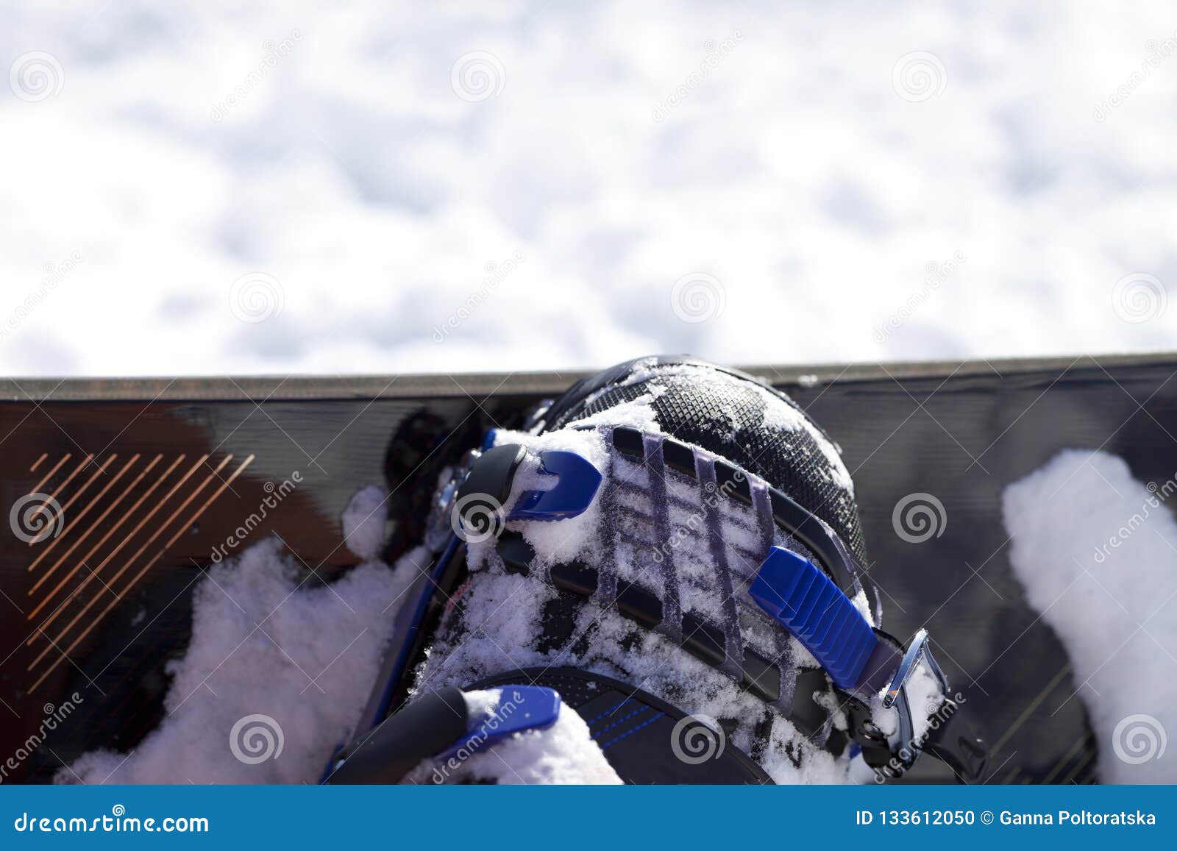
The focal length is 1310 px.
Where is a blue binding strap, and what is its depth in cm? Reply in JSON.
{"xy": [815, 613], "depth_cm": 38.5}
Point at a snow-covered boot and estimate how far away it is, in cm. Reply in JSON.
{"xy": [657, 603], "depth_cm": 38.3}
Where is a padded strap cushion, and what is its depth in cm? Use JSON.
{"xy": [641, 731], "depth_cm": 35.5}
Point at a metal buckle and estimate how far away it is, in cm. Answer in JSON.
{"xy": [900, 697], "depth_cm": 39.2}
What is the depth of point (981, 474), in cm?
57.0
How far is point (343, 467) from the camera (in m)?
0.539
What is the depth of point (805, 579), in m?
0.388
